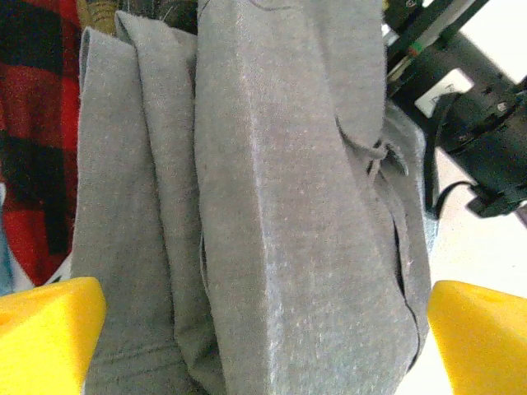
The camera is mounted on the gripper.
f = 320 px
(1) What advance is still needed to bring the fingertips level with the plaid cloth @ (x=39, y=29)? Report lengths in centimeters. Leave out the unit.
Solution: 10.9
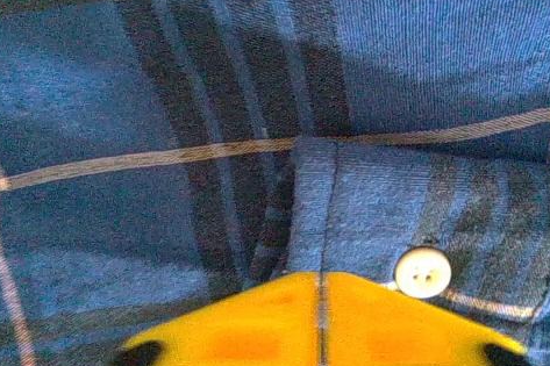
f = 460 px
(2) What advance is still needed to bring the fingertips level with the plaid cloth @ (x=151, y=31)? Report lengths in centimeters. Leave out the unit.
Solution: 1.8
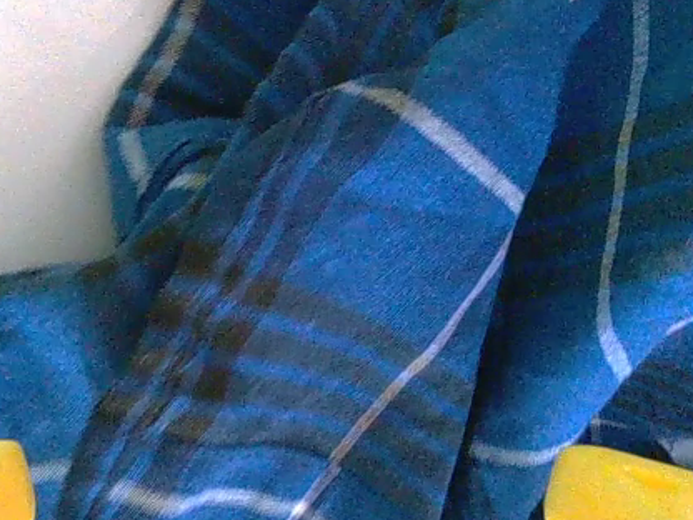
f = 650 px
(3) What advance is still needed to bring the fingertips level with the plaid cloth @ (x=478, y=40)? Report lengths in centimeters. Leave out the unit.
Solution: 4.9
